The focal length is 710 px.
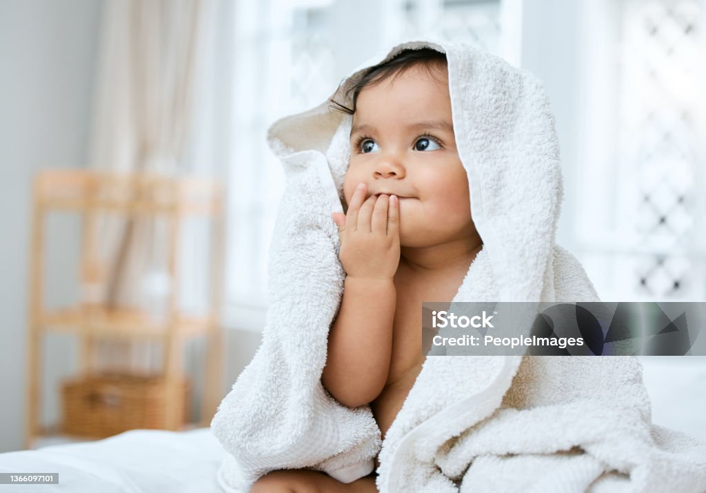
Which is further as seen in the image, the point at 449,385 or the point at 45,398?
the point at 45,398

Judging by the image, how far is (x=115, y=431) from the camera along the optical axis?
2.11m

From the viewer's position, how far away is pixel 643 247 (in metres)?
1.76

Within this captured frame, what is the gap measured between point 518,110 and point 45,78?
2111mm

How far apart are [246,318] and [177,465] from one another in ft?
4.94

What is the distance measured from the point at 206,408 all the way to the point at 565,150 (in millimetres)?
1389

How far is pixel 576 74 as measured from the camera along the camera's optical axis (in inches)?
66.1

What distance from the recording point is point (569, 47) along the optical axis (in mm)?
1673

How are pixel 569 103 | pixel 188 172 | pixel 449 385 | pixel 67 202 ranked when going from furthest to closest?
pixel 188 172 > pixel 67 202 > pixel 569 103 > pixel 449 385

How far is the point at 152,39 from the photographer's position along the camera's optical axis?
2.45 meters

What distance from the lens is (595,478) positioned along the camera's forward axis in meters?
0.66

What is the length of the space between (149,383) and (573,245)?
131 cm

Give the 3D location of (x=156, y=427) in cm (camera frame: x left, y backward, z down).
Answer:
(59, -210, 54)

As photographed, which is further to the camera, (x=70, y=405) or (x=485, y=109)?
(x=70, y=405)

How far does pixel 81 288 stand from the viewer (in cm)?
234

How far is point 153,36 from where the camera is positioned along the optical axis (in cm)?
245

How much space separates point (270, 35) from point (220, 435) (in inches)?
73.9

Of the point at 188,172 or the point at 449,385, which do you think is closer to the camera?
the point at 449,385

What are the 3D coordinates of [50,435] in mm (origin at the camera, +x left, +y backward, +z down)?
(935, -2186, 584)

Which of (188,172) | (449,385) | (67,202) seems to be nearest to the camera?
(449,385)

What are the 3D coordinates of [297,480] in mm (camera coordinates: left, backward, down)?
(62, -793, 263)

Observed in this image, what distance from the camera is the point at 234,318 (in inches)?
95.6

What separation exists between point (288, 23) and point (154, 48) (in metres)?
0.48
